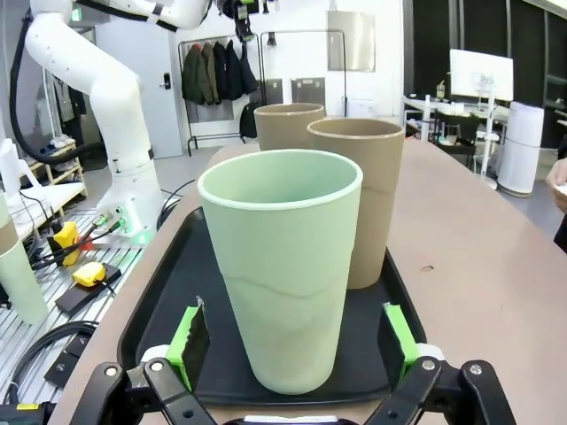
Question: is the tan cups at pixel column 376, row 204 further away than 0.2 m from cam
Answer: Yes

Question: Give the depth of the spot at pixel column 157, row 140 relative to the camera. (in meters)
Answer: Somewhere near 3.74 m.

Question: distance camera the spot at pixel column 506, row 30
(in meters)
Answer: Its depth is about 3.13 m.

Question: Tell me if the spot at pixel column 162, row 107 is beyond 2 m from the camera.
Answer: Yes

